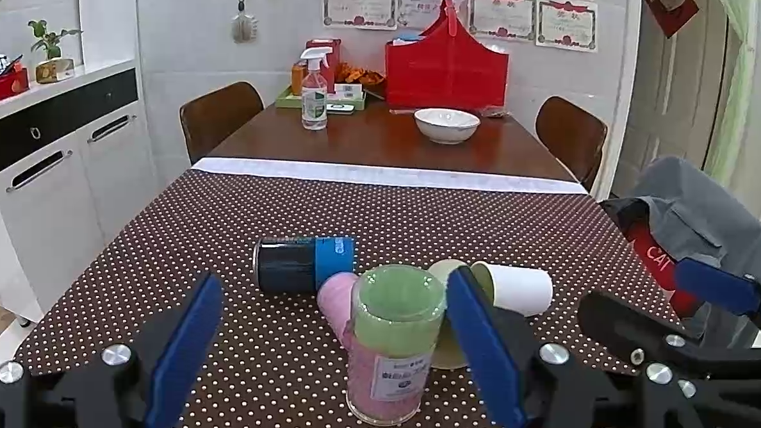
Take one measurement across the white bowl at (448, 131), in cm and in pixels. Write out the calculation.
Physical span ≈ 14.9 cm
Opposite edges: (416, 123), (476, 129)
Span in the image = √((476 - 416)² + (129 - 123)²) = 60 px
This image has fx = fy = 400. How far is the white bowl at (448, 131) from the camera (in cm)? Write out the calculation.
Distance from the camera = focal length × physical span / span in the image = 400 × 14.9 / 60 = 99.3 cm
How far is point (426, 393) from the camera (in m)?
0.323
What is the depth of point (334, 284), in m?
0.395
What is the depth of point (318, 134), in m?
1.005
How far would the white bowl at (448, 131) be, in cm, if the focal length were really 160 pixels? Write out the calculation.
Distance from the camera = focal length × physical span / span in the image = 160 × 14.9 / 60 = 39.7 cm
